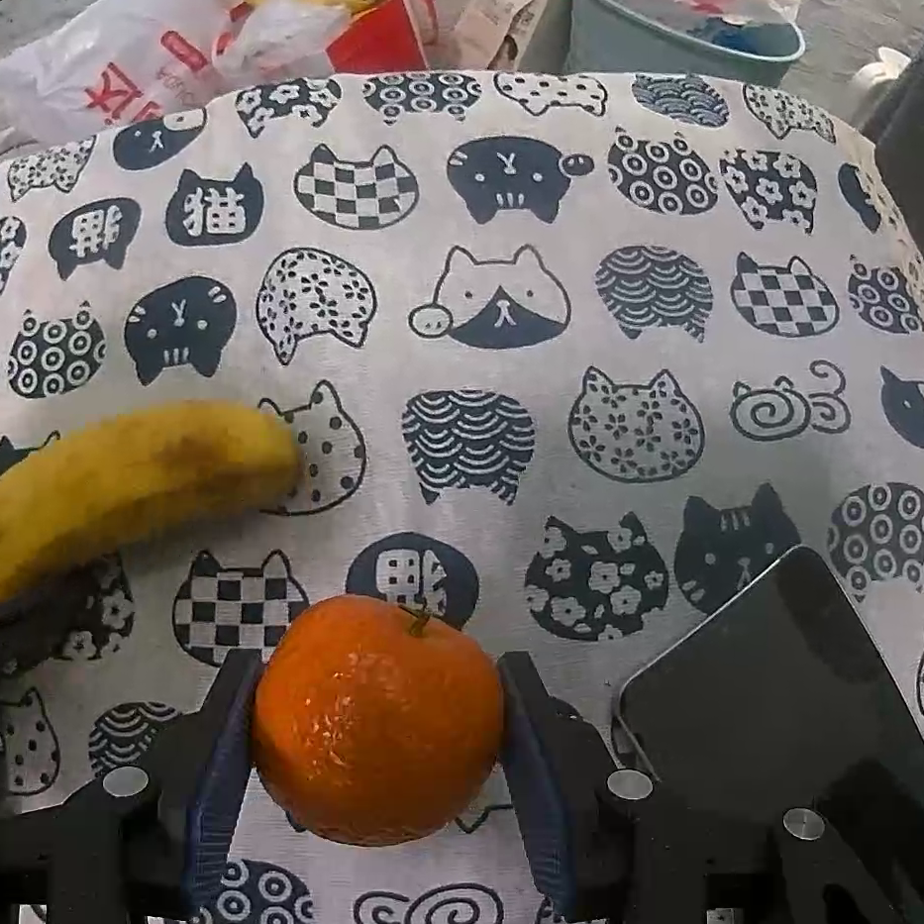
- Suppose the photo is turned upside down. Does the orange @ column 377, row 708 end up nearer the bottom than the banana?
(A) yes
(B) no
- B
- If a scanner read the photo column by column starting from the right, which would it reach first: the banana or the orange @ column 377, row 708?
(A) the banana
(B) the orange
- B
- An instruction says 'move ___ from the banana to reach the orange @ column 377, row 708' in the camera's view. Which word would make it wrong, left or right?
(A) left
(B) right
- A
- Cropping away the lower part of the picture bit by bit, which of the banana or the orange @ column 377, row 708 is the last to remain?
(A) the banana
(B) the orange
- A
